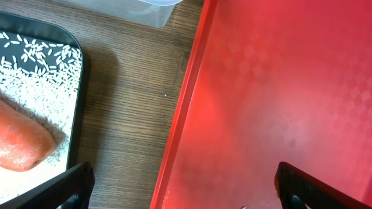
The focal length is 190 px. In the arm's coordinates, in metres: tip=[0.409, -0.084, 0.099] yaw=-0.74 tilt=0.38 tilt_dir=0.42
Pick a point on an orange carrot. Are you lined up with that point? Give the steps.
Orange carrot: at (21, 142)
Spot straight below the gripper: (169, 126)
Gap right in the picture ≈ -0.118 m
Gap up in the picture ≈ -0.002 m
Picture right, in the arm's axes = (cos(yaw), sin(yaw)) = (cos(-0.74), sin(-0.74)) = (0.738, -0.674)
Picture up, in the arm's axes = (-sin(yaw), cos(yaw)) = (0.674, 0.738)
Move = gap right * picture right + gap up * picture up = -0.118 * (0.738, -0.674) + (-0.002) * (0.674, 0.738) = (-0.088, 0.078) m
Target = tip + move = (0.409, -0.084) + (-0.088, 0.078) = (0.321, -0.006) m
Length of the move = sqrt((-0.088)^2 + 0.078^2) = 0.118 m
Lined up (within 0.02 m)? 0.118 >= 0.02, so no
